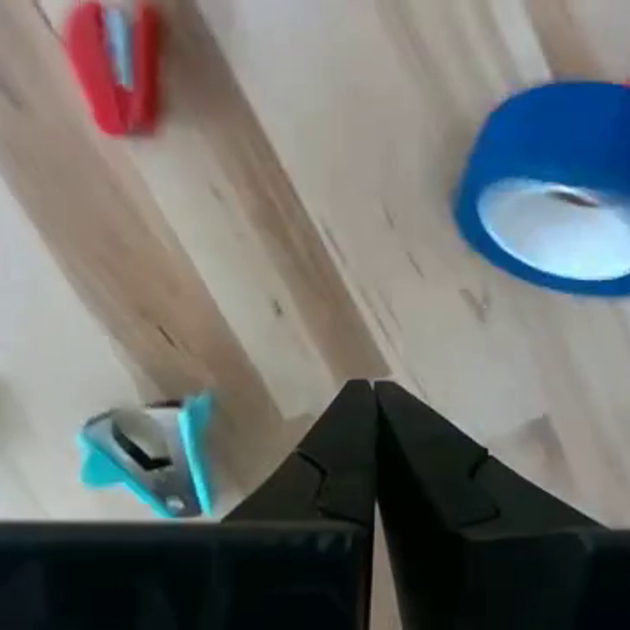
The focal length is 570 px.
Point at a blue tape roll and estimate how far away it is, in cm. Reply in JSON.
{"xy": [588, 137], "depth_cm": 14.6}
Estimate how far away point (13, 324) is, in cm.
20.9
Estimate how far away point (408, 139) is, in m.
0.183
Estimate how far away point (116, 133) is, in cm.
17.1
